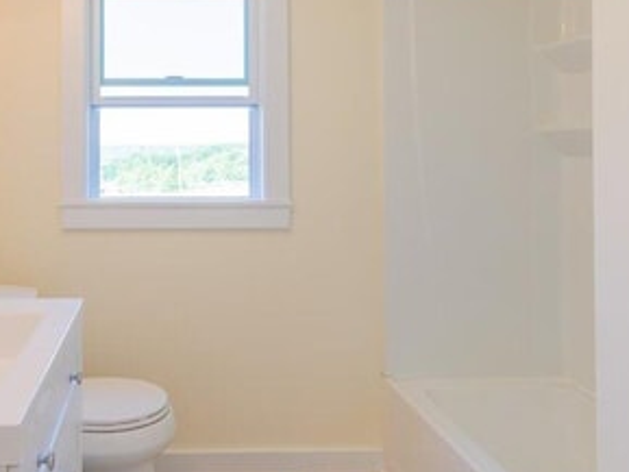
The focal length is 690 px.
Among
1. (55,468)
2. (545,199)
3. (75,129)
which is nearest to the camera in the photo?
(55,468)

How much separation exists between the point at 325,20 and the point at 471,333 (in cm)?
134

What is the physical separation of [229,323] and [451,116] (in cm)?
118

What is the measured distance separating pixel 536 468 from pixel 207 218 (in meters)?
1.44

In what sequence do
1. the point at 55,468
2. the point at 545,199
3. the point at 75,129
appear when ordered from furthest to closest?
the point at 545,199 → the point at 75,129 → the point at 55,468

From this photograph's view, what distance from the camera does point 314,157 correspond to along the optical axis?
2721 mm

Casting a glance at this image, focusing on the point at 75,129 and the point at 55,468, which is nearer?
the point at 55,468

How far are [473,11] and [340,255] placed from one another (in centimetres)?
108

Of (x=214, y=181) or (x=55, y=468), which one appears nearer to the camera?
(x=55, y=468)

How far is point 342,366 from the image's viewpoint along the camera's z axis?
2.83 m

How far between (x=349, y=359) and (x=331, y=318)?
176 mm

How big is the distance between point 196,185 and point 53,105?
0.65m

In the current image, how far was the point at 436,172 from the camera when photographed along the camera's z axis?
9.21 ft

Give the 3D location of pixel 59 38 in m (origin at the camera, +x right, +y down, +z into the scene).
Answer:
(-0.97, -0.76, 2.44)

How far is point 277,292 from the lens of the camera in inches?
108

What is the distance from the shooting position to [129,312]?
2.61 m

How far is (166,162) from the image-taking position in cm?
268

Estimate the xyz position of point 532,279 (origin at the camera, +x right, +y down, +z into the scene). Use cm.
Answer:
(82, 15, 295)

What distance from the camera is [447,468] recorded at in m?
2.28

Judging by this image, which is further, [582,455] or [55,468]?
[582,455]

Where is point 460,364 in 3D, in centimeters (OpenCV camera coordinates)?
(54, 48, 291)

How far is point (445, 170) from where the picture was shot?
9.24 ft

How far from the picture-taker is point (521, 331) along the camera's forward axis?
2.97 m
